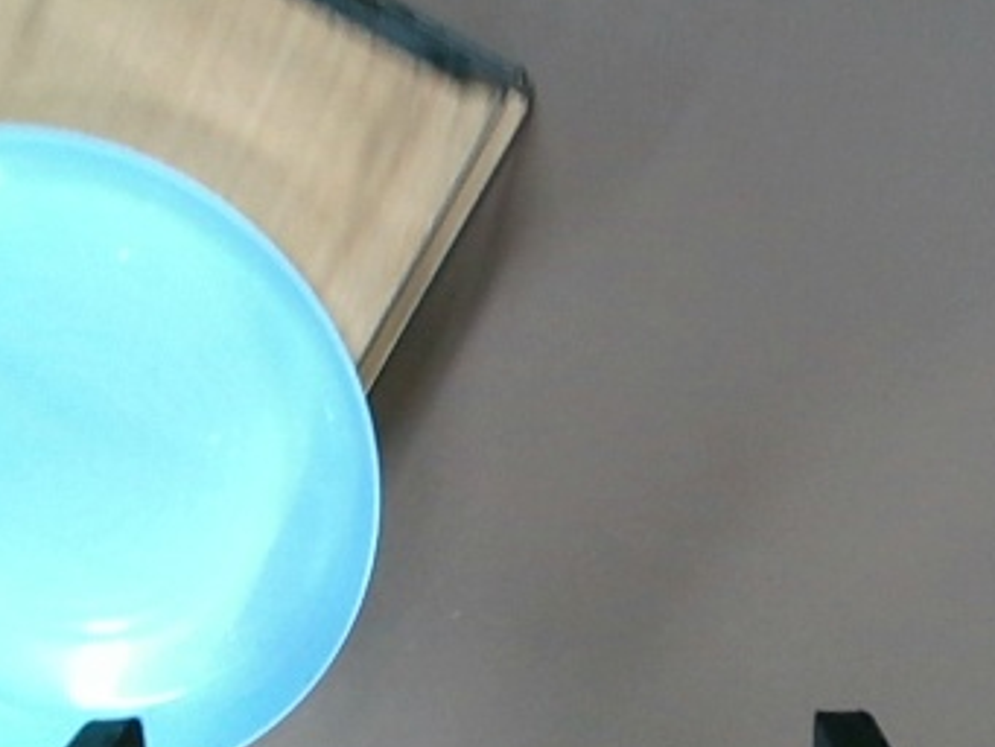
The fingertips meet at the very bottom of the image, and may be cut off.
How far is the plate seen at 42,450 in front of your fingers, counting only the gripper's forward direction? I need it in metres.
0.152m

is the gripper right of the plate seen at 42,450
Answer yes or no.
Yes

